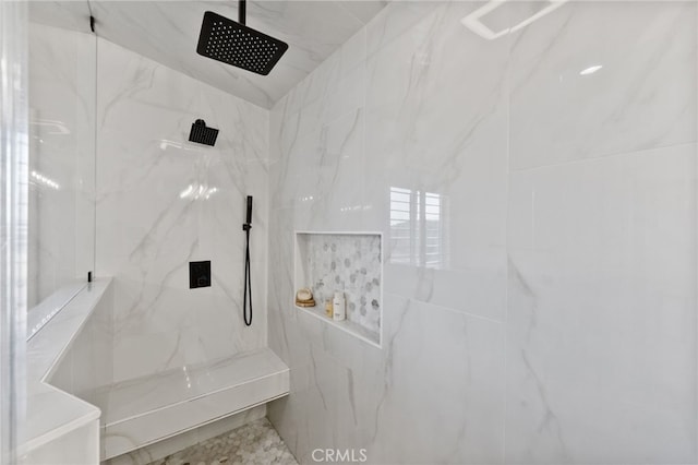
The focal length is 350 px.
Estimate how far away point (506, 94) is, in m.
1.054
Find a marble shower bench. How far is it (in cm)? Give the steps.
Pixel: (188, 398)
Endpoints: (105, 425), (286, 368)
Size in pixels = sqrt((286 - 105)^2 + (425 - 368)^2) = 190 px
Actual size: about 100.1 cm
Depth = focal length * actual size / size in pixels = 350 * 100.1 / 190 = 184.4 cm
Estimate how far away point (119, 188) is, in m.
1.862
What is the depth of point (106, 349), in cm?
183.0
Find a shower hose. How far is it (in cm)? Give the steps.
Pixel: (247, 266)
Endpoints: (247, 324), (249, 195)
Size in pixels = sqrt((249 - 247)^2 + (324 - 195)^2) = 129 px
Actual size: about 83.1 cm
Depth = focal length * actual size / size in pixels = 350 * 83.1 / 129 = 225.5 cm
